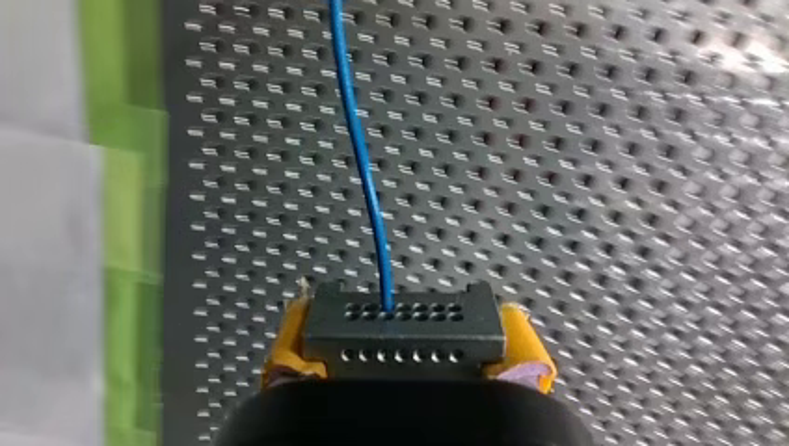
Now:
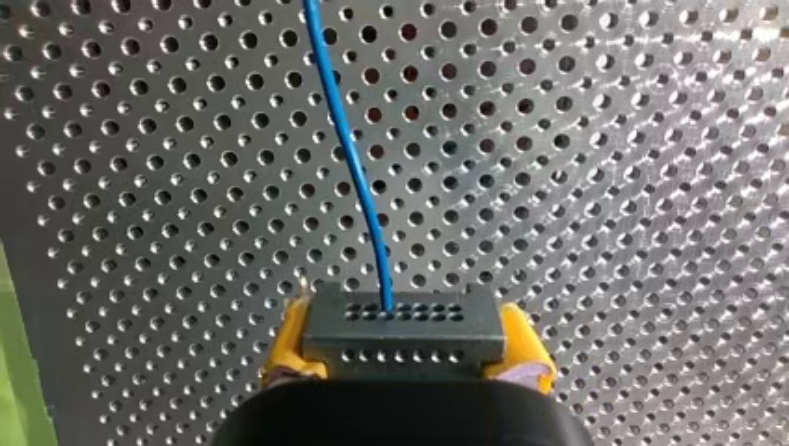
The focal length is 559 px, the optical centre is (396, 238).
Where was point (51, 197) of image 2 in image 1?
[212, 208]
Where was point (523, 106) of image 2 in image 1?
[655, 186]
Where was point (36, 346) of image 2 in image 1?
[166, 336]
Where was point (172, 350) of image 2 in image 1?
hidden
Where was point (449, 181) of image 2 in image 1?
[571, 244]
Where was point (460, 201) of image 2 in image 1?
[579, 265]
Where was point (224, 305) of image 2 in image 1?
hidden
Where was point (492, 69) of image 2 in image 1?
[631, 149]
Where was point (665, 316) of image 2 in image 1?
[762, 405]
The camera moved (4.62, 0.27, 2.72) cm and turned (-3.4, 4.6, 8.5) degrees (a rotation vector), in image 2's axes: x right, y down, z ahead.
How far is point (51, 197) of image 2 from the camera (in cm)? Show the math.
In image 1: (212, 208)
Lens distortion: small
With the camera's turn undone = (212, 208) rotated by (3.4, -4.6, -8.5) degrees = (155, 205)
Shift in x = 155 - 51 = 104 px
Pixels from centre = 155 - 396 = -241 px
Depth = (focal length * move right - pixels from centre * move ahead) / shift = (559 * 4.62 - (-241) * 2.72) / 104 = (2582.58 - (-655.52)) / 104 = 3238.1 / 104 = 31.1 cm
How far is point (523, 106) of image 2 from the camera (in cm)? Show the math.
In image 1: (655, 186)
Lens distortion: small
With the camera's turn undone = (655, 186) rotated by (3.4, -4.6, -8.5) degrees = (592, 121)
Shift in x = 592 - 523 = 69 px
Pixels from centre = 592 - 396 = 196 px
Depth = (focal length * move right - pixels from centre * move ahead) / shift = (559 * 4.62 - 196 * 2.72) / 69 = (2582.58 - 533.12) / 69 = 2049.46 / 69 = 29.7 cm
